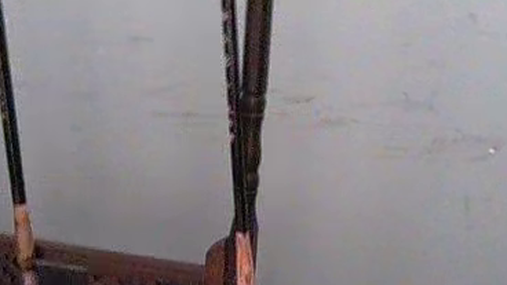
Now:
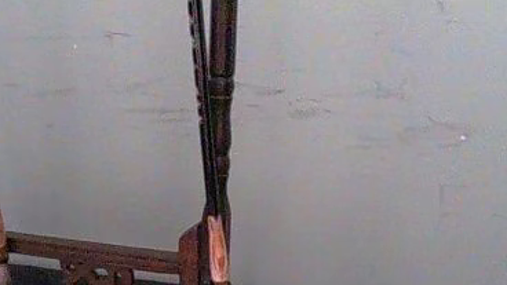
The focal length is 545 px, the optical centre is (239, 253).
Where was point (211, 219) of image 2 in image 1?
[239, 235]
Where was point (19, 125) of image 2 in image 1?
[46, 129]
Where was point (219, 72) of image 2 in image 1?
[251, 90]
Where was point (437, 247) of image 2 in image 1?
[461, 259]
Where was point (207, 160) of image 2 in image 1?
[237, 177]
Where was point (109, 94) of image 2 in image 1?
[136, 99]
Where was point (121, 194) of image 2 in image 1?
[145, 199]
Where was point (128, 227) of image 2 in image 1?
[151, 231]
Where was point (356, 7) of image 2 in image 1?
[386, 18]
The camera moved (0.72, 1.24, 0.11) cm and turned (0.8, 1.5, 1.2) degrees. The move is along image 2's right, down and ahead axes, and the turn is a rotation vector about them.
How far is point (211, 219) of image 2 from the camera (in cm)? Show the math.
Same point in image 1: (239, 235)
Lens distortion: small
Without the rotation = (239, 235) rotated by (-0.8, -1.5, -1.2) degrees = (224, 243)
Parallax in y = 243 - 219 = 24 px
Pixels from centre = 243 - 253 = -10 px
Depth = (focal length · move down - pixels from centre · move ahead) / parallax = (545 · 1.24 - (-10) · 0.11) / 24 = (675.8 - (-1.1)) / 24 = 676.9 / 24 = 28.2 cm
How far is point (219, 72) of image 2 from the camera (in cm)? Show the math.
Same point in image 1: (251, 90)
Lens distortion: small
Without the rotation = (251, 90) rotated by (-0.8, -1.5, -1.2) degrees = (233, 98)
Parallax in y = 98 - 72 = 26 px
Pixels from centre = 98 - 253 = -155 px
Depth = (focal length · move down - pixels from centre · move ahead) / parallax = (545 · 1.24 - (-155) · 0.11) / 26 = (675.8 - (-17.05)) / 26 = 692.85 / 26 = 26.6 cm
